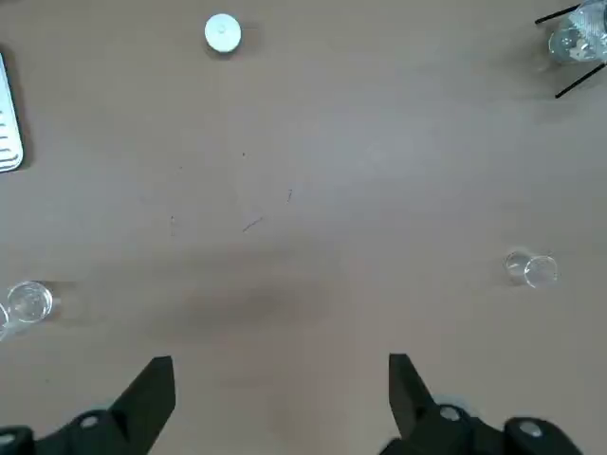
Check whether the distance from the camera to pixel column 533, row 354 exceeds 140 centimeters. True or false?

False

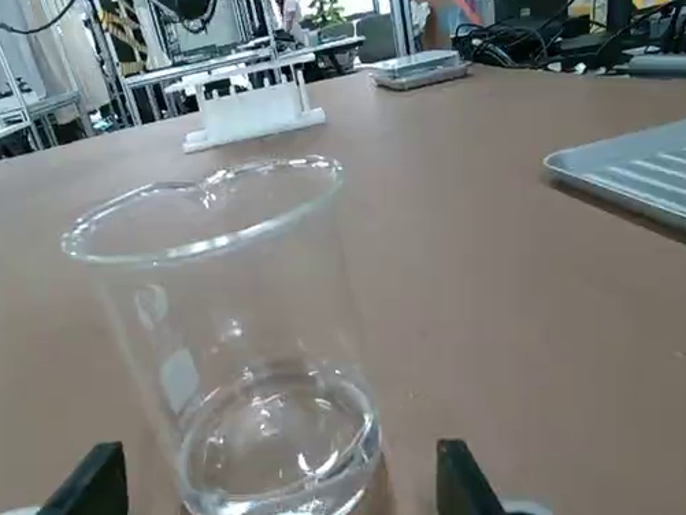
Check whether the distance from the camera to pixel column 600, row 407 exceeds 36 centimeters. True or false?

False

